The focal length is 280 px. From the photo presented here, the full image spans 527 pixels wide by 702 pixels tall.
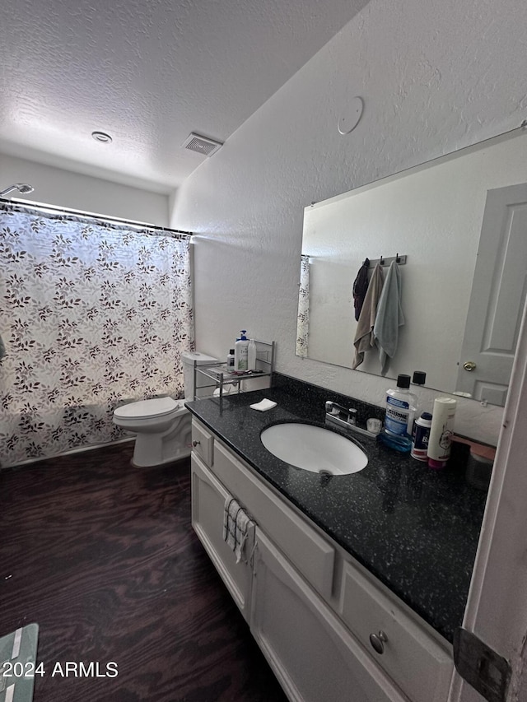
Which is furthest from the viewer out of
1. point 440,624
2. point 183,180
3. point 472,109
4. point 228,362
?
point 183,180

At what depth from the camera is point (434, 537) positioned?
61cm

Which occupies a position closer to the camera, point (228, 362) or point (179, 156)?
point (228, 362)

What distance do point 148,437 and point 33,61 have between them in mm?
2252

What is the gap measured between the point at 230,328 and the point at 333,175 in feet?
3.91

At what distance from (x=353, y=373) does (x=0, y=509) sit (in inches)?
87.3

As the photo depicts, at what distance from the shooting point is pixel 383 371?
3.66 feet

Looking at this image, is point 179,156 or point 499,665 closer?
point 499,665

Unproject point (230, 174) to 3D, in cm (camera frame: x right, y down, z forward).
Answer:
(-23, -124, 197)

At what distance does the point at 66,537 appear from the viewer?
1.52 meters

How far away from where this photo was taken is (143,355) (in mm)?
2549

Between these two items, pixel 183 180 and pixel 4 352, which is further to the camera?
pixel 183 180

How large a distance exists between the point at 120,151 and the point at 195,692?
309 cm

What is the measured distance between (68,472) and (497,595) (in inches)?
100

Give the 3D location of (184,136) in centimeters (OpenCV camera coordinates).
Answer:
(-55, -150, 196)

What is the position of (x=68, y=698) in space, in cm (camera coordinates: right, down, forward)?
(-64, 114, 92)

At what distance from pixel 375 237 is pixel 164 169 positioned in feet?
7.10

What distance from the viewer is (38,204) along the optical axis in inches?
79.0

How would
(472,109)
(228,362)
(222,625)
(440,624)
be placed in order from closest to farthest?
(440,624), (472,109), (222,625), (228,362)

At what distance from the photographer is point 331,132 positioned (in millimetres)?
1233

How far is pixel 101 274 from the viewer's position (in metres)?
2.30

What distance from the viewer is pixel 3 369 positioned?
2027 millimetres

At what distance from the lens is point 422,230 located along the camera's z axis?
0.98 m
